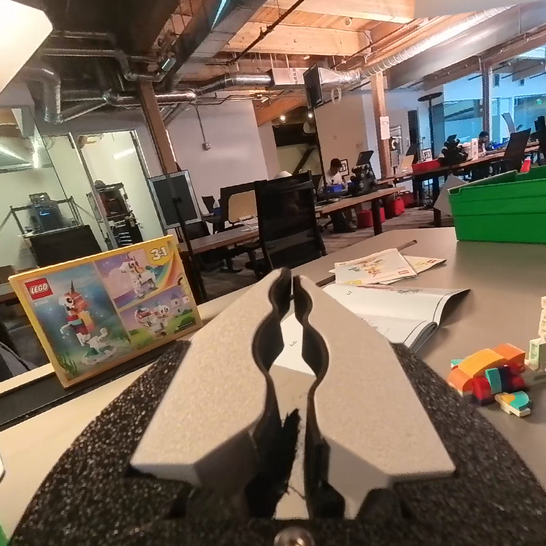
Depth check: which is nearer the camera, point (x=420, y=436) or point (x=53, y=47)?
Point (x=420, y=436)

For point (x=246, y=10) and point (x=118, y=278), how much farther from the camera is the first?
127.3 inches

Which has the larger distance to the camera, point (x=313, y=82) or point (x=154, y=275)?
Point (x=313, y=82)

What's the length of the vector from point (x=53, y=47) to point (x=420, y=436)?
216.2 inches

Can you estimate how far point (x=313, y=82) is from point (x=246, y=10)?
40.7 inches

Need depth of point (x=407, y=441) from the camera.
2.5 inches

